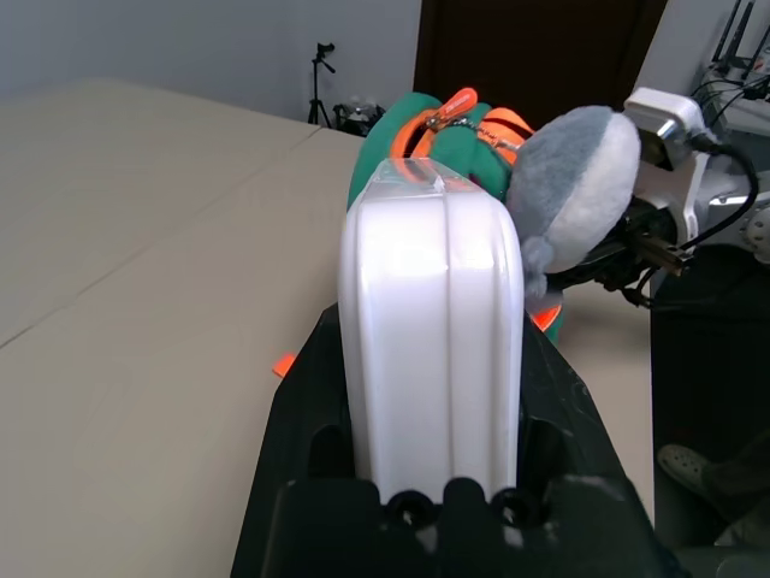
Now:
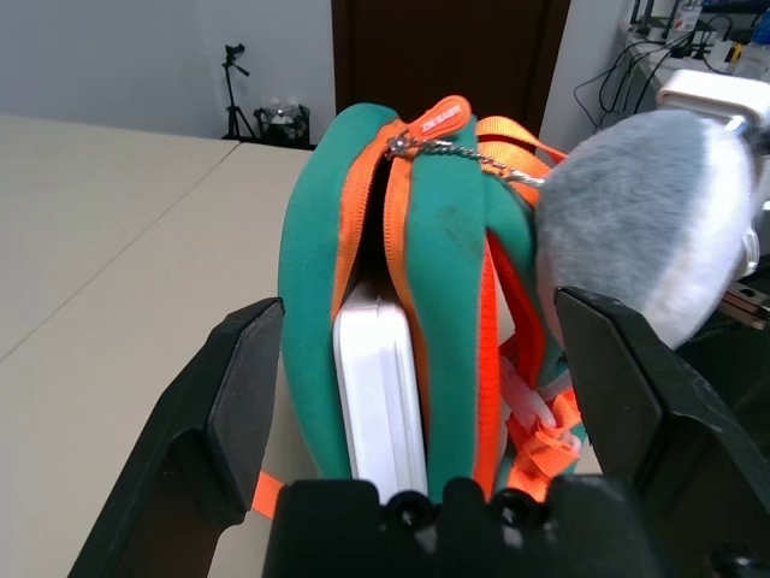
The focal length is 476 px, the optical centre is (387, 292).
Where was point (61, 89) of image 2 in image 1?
[173, 67]
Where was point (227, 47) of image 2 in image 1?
[319, 45]
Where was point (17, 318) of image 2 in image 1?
[140, 231]
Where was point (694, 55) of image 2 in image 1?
[768, 98]
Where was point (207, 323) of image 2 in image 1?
[278, 256]
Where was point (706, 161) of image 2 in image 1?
[603, 136]
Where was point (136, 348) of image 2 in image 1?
[224, 265]
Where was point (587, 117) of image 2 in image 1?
hidden
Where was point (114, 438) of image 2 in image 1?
[204, 320]
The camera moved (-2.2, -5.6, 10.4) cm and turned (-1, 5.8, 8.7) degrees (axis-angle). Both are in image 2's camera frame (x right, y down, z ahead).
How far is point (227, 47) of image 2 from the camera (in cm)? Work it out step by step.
Match in image 1: (319, 45)
Lens distortion: small
Corrected for the turn = (319, 45) rotated by (1, -5.8, -8.7) degrees = (229, 46)
Parallax in x = 229 - 227 = 2 px, too small to triangulate
Depth ~ 222.7 cm
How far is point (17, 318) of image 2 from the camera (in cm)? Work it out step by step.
Match in image 1: (140, 231)
Lens distortion: small
Corrected for the turn = (140, 231) rotated by (1, -5.8, -8.7) degrees = (67, 263)
Parallax in y = 263 - 318 = -55 px
Pixels from centre = 263 - 292 = -29 px
Depth = (focal length * move down - pixels from centre * move ahead) / parallax = (476 * (-5.6) - (-29) * 10.4) / (-55) = (-2665.6 - (-301.6)) / (-55) = -2364 / (-55) = 43.0 cm
